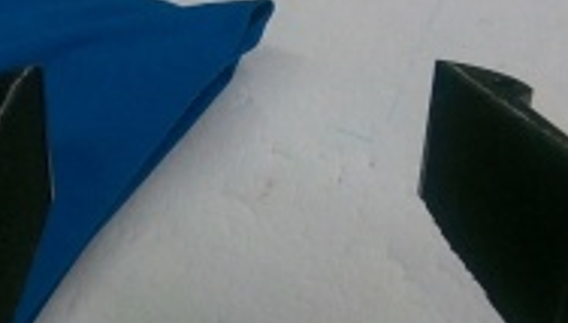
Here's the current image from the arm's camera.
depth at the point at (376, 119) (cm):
20
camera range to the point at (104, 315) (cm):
16
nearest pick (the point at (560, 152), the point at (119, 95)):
point at (560, 152)
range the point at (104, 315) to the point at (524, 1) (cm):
17
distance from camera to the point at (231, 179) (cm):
19
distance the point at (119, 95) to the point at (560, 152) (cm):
14
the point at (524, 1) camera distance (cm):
23
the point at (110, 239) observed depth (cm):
17
